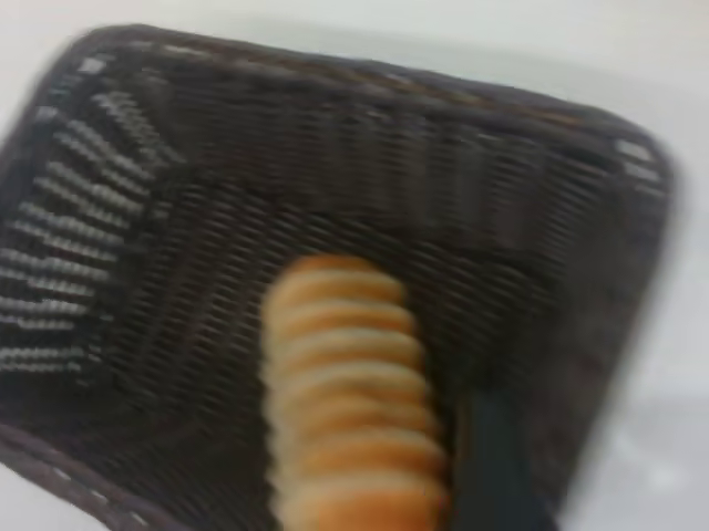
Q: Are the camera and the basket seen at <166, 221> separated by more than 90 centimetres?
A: No.
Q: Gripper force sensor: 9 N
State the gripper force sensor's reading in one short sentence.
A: The gripper force sensor reads 9 N.
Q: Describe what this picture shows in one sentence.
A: A ridged, golden-brown item that looks like bread is seen over a dark woven basket on a white surface.
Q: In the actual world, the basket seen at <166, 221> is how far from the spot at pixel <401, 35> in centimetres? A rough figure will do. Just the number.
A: 17
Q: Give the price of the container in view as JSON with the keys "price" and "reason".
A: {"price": null, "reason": "The price can't be told from the photo."}
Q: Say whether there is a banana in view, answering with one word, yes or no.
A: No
